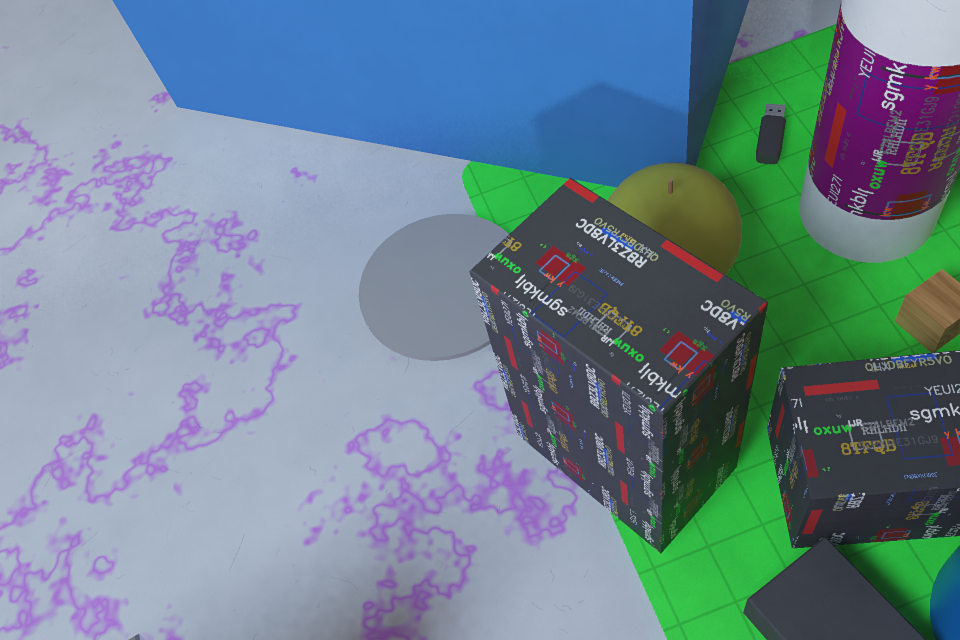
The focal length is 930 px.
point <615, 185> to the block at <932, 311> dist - 20 centimetres.
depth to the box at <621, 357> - 34 centimetres.
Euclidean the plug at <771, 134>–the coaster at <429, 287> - 23 centimetres.
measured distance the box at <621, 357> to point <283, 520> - 25 centimetres.
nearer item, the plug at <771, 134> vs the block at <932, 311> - The block.
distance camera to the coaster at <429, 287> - 57 centimetres.
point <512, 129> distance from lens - 58 centimetres.
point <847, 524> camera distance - 43 centimetres.
